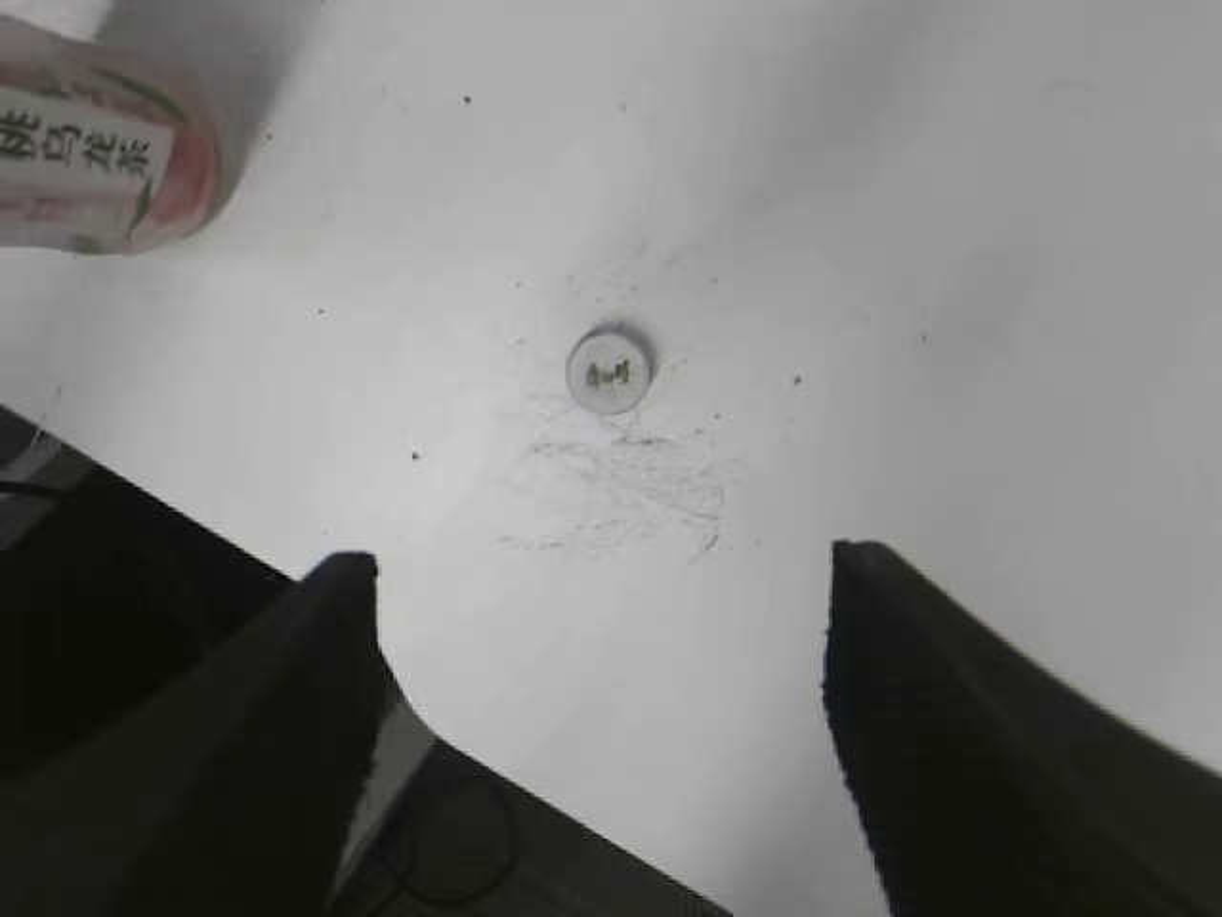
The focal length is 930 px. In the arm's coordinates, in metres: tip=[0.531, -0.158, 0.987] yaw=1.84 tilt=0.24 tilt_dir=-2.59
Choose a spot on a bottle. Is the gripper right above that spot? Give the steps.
Bottle: at (107, 134)
Where the gripper would land: (636, 384)
Offset right in the picture ~ -0.139 m
Offset up in the picture ~ 0.075 m
Picture right, in the arm's axes = (cos(yaw), sin(yaw)) = (cos(1.84), sin(1.84)) = (-0.266, 0.964)
Picture up, in the arm's axes = (-sin(yaw), cos(yaw)) = (-0.964, -0.266)
Move = offset right * picture right + offset up * picture up = -0.139 * (-0.266, 0.964) + 0.075 * (-0.964, -0.266) = (-0.035, -0.154) m
Goal = tip + move = (0.531, -0.158) + (-0.035, -0.154) = (0.496, -0.312) m
Length of the move = sqrt((-0.035)**2 + (-0.154)**2) = 0.158 m
Lined up (within 0.02 m)? 0.158 >= 0.02, so no
